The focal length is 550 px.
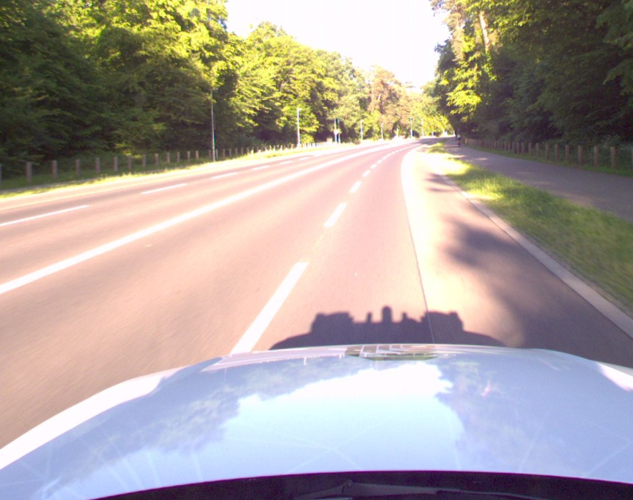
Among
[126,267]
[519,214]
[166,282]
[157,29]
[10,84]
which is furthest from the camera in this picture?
[157,29]

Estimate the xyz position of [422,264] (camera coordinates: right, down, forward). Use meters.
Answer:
(1.30, 0.17, 6.68)

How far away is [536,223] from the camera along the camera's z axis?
9119mm

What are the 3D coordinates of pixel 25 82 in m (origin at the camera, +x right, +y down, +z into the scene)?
(-12.92, -7.52, 25.63)

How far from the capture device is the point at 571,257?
671 cm

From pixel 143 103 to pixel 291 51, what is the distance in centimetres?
4325

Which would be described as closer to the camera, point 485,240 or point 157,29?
point 485,240

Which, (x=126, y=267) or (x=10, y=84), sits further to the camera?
(x=10, y=84)

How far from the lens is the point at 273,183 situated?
19.1 meters

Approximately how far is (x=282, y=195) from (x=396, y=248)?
7.91m

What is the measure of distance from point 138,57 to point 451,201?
3021cm

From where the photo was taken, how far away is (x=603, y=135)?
22.1 metres

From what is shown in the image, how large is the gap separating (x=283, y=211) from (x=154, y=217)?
254 centimetres

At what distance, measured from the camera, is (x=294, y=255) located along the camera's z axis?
24.5ft

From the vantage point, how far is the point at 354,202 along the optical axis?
1299 cm

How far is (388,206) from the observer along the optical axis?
1204cm

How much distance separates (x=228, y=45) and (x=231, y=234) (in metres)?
40.7

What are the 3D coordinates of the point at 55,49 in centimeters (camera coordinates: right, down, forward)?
(-1324, -1018, 2861)

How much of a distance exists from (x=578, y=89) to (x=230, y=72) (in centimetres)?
2966

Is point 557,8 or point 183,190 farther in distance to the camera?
point 557,8

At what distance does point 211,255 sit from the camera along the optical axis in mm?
7739

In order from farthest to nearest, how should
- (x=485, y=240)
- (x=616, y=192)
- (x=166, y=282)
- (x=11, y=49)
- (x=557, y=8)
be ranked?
1. (x=11, y=49)
2. (x=557, y=8)
3. (x=616, y=192)
4. (x=485, y=240)
5. (x=166, y=282)

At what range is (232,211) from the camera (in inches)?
473
